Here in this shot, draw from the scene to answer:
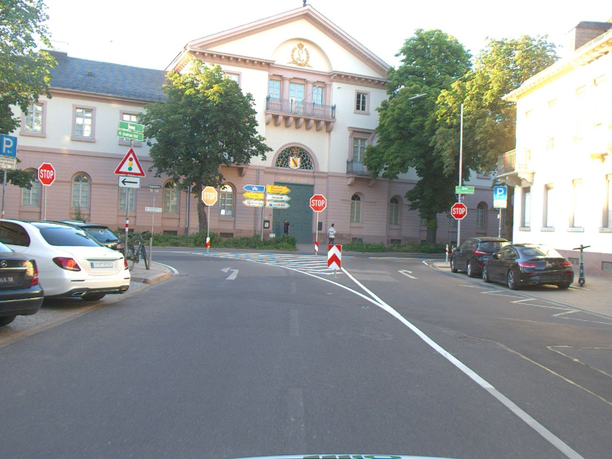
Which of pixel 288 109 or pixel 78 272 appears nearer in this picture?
pixel 78 272

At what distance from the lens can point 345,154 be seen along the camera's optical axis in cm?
4982

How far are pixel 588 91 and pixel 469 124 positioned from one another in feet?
39.8

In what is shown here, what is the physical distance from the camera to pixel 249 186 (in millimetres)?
41317

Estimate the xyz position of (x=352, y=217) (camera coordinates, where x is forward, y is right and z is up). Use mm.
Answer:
(50771, 3848, 929)

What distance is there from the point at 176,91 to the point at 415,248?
66.5 ft

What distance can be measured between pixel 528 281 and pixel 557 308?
15.2 feet

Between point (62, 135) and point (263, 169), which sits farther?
point (263, 169)

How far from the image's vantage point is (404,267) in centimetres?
2739

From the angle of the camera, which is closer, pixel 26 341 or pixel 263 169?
pixel 26 341

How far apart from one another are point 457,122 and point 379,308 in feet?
86.6

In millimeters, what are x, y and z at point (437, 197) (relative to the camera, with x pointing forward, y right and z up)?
(45870, 9847, 2292)

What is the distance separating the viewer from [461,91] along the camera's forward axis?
3703 centimetres

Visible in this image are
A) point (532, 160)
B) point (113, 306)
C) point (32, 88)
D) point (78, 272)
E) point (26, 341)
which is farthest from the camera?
point (532, 160)

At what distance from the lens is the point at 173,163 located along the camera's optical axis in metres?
39.3

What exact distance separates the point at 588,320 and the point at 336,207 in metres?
37.8

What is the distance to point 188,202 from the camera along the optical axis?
149ft

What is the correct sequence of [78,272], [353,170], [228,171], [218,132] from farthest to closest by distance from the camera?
[353,170], [228,171], [218,132], [78,272]

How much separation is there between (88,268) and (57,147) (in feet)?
111

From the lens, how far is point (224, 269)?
22.3 m

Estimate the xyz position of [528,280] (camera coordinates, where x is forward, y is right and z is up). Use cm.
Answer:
(1838, 667, -145)

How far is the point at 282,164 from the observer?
56.7m

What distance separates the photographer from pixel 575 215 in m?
25.5
